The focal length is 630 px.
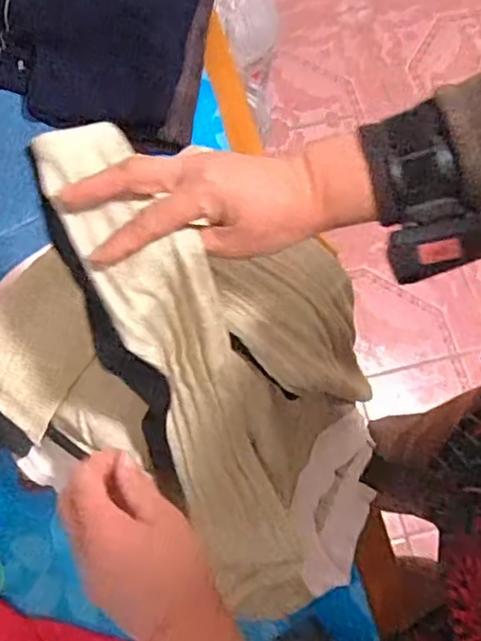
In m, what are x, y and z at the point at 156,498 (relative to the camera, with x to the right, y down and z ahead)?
(-0.058, 0.118, 0.434)

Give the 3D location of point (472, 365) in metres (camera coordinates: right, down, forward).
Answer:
(0.469, 0.083, 1.359)

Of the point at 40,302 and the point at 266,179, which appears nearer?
the point at 266,179

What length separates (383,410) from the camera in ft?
4.463

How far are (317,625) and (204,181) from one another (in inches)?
17.72

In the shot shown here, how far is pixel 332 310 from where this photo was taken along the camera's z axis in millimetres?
569

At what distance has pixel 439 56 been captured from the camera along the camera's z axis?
159.1 cm

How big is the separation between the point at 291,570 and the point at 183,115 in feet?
1.644

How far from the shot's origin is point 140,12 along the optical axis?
2.391ft

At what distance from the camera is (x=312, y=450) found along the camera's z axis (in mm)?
664

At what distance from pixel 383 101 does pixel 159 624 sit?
1457 mm

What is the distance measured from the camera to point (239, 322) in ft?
1.749

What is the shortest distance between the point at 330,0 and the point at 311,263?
1.304 m

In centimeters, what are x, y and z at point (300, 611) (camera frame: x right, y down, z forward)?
(5.2, 26.8, 63.0)

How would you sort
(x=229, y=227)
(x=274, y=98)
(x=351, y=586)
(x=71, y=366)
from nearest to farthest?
1. (x=229, y=227)
2. (x=71, y=366)
3. (x=351, y=586)
4. (x=274, y=98)

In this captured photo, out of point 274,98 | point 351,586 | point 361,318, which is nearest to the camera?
point 351,586

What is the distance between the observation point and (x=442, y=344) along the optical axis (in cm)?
135.8

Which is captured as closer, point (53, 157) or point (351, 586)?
point (53, 157)

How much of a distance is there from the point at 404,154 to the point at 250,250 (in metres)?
0.110

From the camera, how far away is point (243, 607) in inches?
24.44

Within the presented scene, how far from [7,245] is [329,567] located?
0.461m

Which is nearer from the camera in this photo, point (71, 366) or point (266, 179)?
point (266, 179)

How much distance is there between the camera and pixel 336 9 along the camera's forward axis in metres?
1.582
